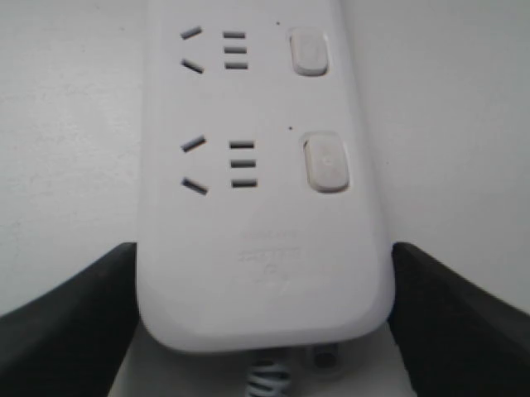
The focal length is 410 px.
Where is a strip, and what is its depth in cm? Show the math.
Pixel: (257, 208)
Endpoints: (142, 176), (372, 176)
Size in pixels = 372 - 142 = 230 px
True size: about 7.1 cm
Distance = focal length * true size / size in pixels = 410 * 7.1 / 230 = 12.7 cm
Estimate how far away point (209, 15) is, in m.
0.143
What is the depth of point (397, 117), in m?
0.168
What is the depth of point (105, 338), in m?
0.097
